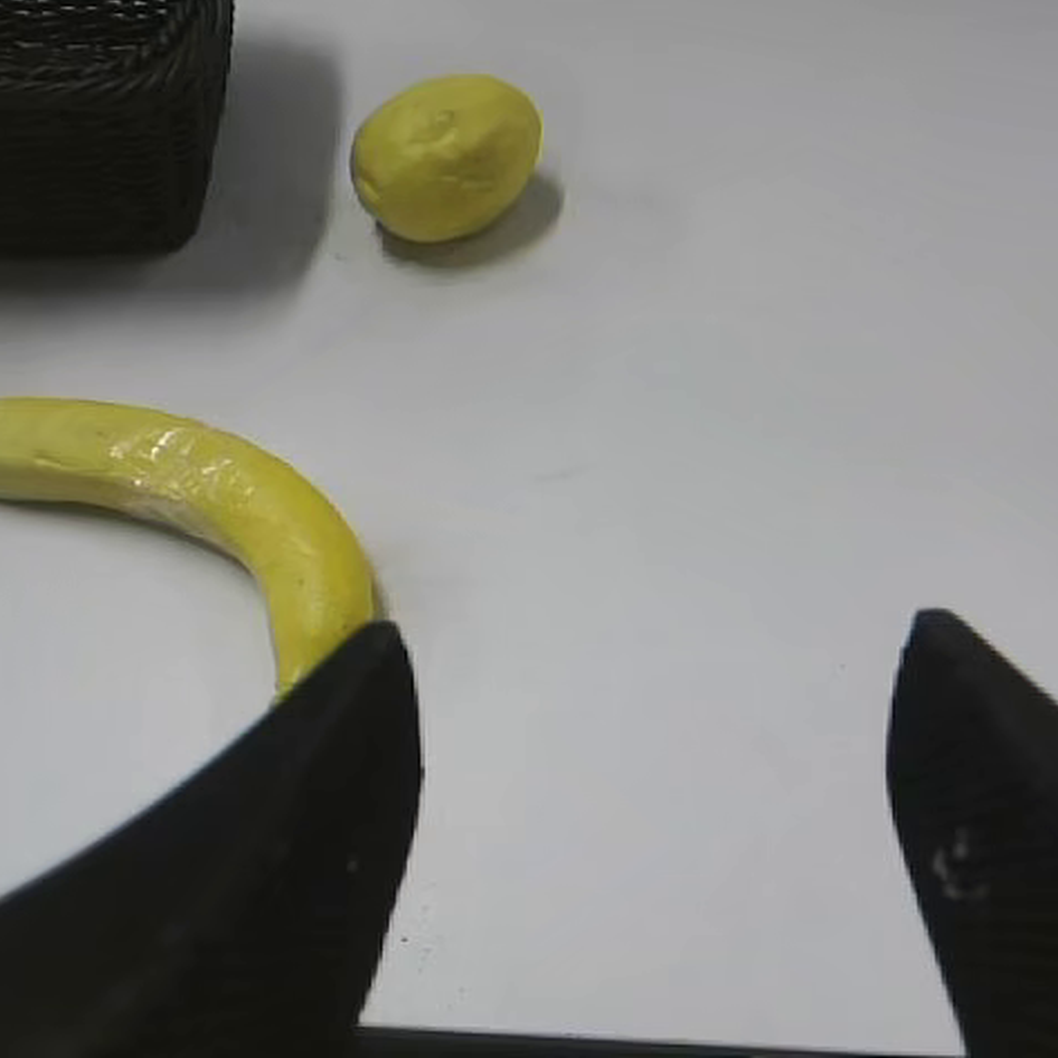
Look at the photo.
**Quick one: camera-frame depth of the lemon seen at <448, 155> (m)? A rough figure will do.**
It's about 0.47 m away.

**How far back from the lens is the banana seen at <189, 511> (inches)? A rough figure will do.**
It's roughly 15 in from the lens.

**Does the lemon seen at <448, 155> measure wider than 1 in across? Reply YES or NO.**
YES

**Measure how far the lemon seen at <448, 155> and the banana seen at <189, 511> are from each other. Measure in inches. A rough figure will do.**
Around 7 in, point to point.

